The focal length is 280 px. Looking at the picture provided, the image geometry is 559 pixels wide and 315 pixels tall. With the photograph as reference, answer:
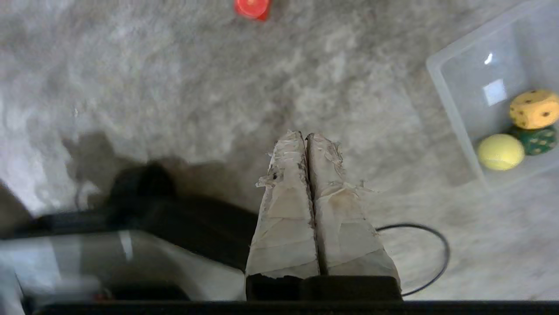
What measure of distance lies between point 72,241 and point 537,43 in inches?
29.86

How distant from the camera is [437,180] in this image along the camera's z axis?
57.5 cm

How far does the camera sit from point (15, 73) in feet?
1.766

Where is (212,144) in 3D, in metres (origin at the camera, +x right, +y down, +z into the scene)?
(-0.139, -0.028, 0.576)

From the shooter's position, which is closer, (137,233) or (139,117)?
(137,233)

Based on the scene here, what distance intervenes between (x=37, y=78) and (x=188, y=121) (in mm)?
299

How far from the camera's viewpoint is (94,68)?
52.4 cm

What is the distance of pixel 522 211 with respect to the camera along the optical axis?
59.2 cm

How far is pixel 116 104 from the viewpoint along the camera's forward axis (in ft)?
1.811

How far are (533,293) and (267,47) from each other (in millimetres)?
869

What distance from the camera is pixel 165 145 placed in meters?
0.584

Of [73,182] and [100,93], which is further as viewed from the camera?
[73,182]

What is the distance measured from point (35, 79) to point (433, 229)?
884 mm

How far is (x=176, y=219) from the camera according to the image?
39.7cm

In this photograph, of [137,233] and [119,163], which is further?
[119,163]

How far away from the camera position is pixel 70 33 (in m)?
0.501

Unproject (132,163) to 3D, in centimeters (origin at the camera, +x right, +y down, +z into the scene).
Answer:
(-32.2, 1.1, 60.8)

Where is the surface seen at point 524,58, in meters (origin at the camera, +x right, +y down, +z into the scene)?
(0.416, -0.170, 0.471)

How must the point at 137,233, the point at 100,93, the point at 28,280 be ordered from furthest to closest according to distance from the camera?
the point at 100,93
the point at 28,280
the point at 137,233

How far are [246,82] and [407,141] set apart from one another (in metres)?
0.328

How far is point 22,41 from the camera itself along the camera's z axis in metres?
0.513

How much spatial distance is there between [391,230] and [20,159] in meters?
0.849

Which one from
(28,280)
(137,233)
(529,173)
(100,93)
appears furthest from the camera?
(100,93)
